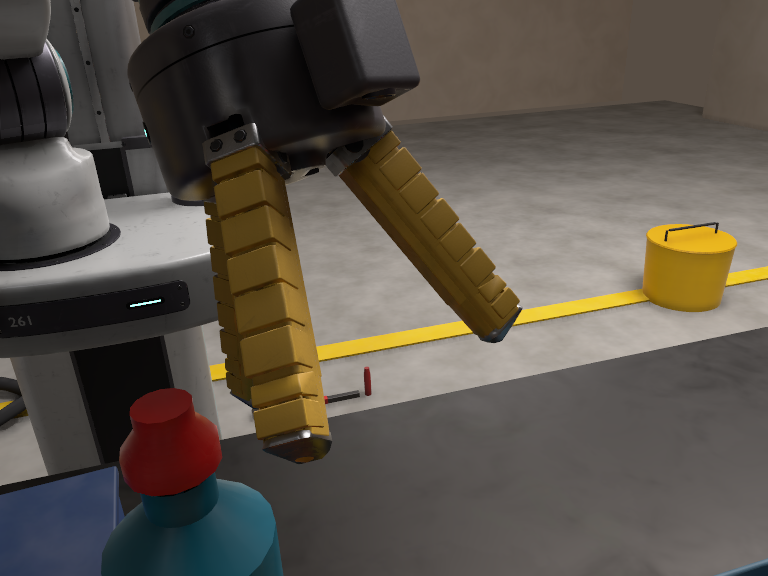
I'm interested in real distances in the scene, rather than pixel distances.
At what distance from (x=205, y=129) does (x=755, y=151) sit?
558.5 cm

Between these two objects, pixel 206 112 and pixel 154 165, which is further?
pixel 154 165

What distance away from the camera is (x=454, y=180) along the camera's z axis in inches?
174.05

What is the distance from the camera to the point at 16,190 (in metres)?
0.599

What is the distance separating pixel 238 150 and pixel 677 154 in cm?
529.9

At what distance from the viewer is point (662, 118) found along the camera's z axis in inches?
245.90

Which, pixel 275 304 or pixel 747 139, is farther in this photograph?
pixel 747 139

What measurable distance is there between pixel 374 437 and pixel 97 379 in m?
0.583

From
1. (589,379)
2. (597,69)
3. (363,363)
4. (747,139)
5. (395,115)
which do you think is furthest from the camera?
(597,69)

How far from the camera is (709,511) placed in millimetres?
442

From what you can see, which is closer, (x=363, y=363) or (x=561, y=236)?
(x=363, y=363)

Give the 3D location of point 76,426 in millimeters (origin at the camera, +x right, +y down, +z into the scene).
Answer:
(-468, 211, 957)

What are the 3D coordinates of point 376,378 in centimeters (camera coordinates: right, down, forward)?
(-2.5, 30.7, 213.8)

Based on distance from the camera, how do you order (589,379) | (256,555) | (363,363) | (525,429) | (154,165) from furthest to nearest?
(363,363), (154,165), (589,379), (525,429), (256,555)

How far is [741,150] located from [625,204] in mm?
1840

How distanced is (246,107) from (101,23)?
0.692 m

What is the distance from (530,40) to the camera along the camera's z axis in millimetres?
6789

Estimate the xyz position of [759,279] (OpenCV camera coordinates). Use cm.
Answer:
(162.2, -3.7, 271.7)

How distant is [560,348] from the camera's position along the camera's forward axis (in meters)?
2.272

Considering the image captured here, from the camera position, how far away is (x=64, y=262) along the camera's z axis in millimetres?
627

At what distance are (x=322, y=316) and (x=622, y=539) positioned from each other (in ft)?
7.199

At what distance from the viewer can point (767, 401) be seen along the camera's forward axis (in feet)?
1.824

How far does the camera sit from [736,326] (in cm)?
237.0
